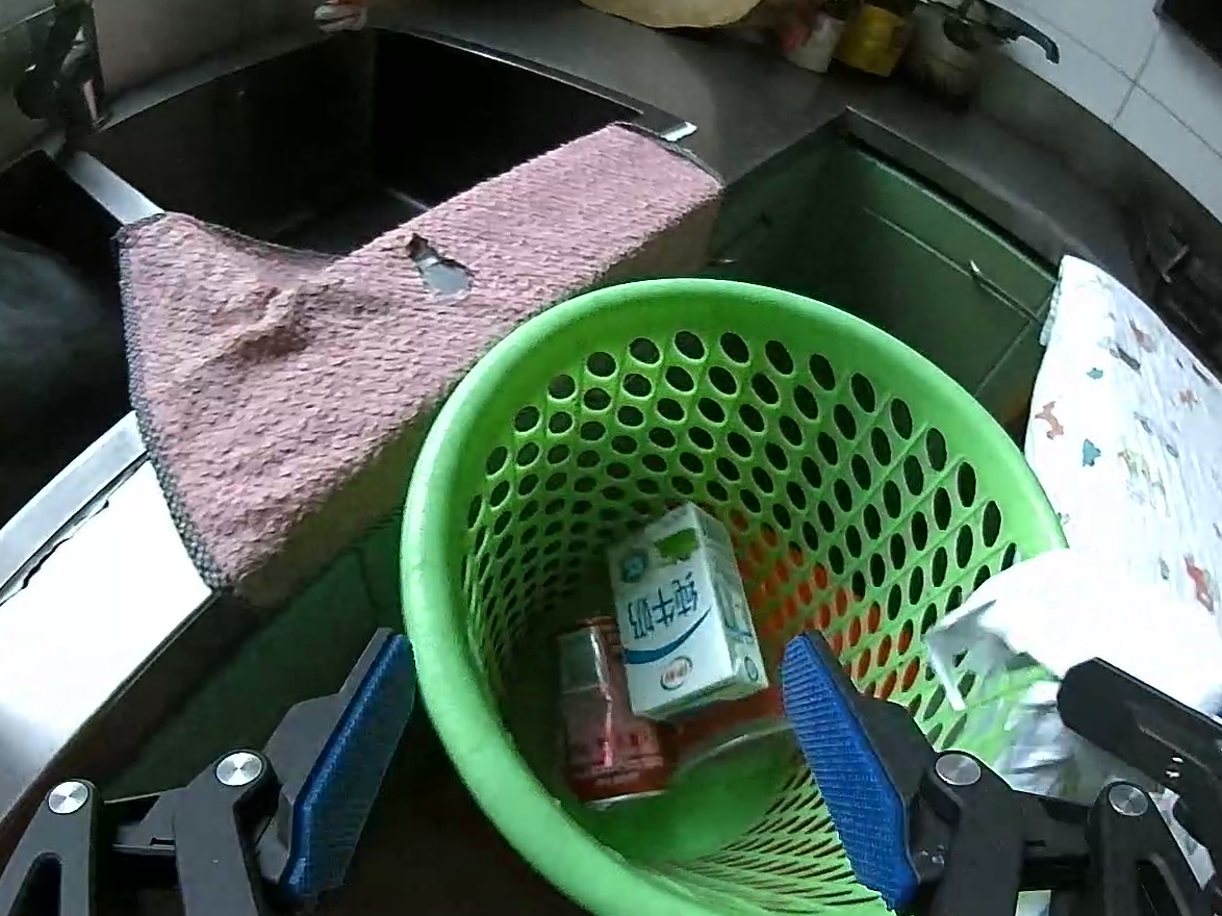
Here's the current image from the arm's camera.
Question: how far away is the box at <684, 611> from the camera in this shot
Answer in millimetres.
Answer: Looks like 338 millimetres.

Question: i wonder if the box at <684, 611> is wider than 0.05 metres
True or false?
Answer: True

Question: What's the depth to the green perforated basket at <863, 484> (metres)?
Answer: 0.323 metres from the camera.

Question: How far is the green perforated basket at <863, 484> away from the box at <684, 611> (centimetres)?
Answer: Estimated: 11.8 centimetres.

